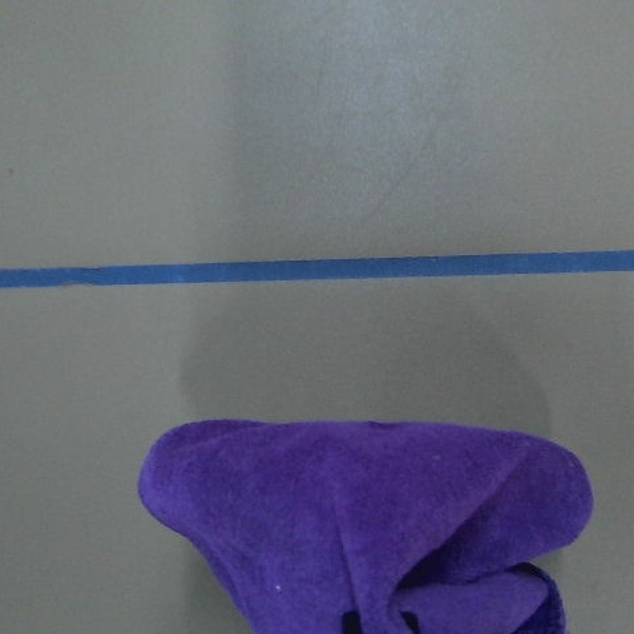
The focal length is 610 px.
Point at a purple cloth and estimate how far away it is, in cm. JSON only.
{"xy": [253, 484], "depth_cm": 20.5}
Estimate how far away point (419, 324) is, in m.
0.303
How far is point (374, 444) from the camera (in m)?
0.211
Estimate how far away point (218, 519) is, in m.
0.208
